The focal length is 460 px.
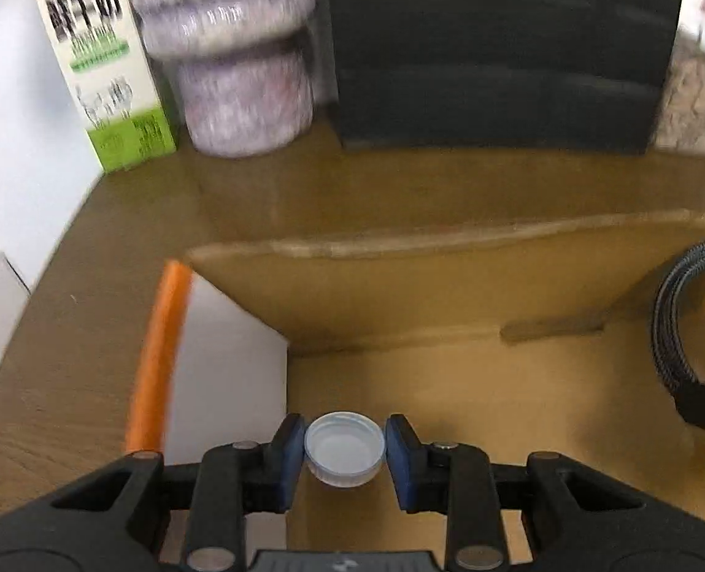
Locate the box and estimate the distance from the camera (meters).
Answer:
[411,295], 0.187 meters

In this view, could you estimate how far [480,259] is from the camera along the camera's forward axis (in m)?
0.172

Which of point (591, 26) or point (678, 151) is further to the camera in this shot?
point (678, 151)

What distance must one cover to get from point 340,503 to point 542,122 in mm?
299

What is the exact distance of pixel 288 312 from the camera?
0.192 m

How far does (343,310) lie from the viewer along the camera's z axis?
19.2cm

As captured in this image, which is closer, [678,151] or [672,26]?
[672,26]

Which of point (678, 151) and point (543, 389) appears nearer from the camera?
point (543, 389)

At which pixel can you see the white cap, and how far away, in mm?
(343, 455), 138 mm

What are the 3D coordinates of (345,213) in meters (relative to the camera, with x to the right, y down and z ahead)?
(-0.005, -0.047, 0.296)

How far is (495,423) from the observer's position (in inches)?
7.35

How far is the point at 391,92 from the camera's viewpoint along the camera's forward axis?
0.309 metres

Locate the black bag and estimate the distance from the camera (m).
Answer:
[497,24], 0.267 m

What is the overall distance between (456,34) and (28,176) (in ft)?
1.769

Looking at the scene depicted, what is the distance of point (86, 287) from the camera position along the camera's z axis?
0.889 feet

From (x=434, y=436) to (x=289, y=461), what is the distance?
94 mm

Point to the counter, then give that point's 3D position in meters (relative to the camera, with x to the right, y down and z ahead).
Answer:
(104,246), at (-0.179, -0.031, 0.298)

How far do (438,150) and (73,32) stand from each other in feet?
0.998

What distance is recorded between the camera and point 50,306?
0.863 feet

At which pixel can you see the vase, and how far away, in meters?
[239,56], 0.291 meters

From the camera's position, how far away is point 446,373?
20.4cm

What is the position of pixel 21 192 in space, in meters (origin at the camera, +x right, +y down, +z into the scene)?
(-0.453, -0.137, 0.501)
